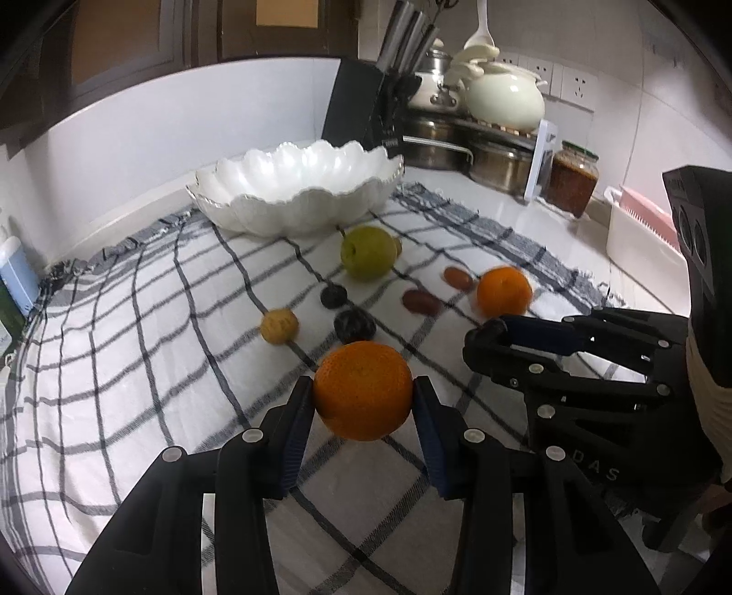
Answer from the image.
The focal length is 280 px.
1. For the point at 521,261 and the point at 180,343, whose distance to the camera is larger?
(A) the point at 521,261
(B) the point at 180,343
A
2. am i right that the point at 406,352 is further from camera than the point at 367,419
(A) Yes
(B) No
A
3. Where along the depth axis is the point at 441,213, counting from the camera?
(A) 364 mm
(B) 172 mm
A
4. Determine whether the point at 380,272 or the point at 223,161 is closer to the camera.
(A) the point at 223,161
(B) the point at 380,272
B
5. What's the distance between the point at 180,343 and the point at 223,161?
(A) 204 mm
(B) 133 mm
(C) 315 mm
C
